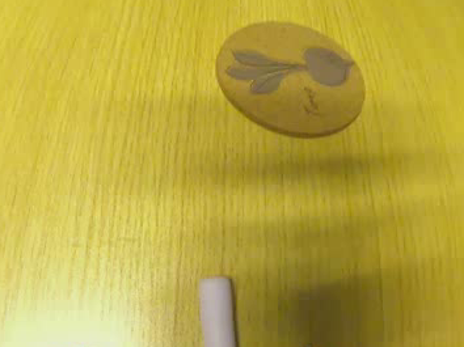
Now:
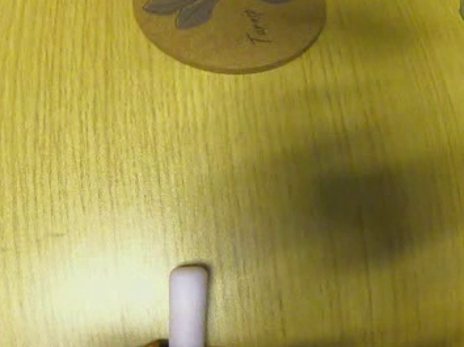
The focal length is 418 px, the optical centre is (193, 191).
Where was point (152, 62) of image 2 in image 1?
[228, 115]
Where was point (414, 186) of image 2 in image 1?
[421, 242]
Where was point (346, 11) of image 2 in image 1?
[380, 99]
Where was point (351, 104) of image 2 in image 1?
[378, 171]
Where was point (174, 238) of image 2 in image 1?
[231, 256]
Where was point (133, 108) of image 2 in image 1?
[209, 148]
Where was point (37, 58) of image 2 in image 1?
[133, 93]
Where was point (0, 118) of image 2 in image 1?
[93, 135]
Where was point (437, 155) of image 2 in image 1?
[439, 218]
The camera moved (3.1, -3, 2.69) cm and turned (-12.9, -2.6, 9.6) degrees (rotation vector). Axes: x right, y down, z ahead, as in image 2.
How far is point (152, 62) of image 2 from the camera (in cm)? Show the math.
Same point in image 1: (228, 115)
Lens distortion: too large to triangulate
Estimated depth ≈ 15.5 cm
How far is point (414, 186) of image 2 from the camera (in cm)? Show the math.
Same point in image 1: (421, 242)
Lens distortion: too large to triangulate
Estimated depth ≈ 14.5 cm
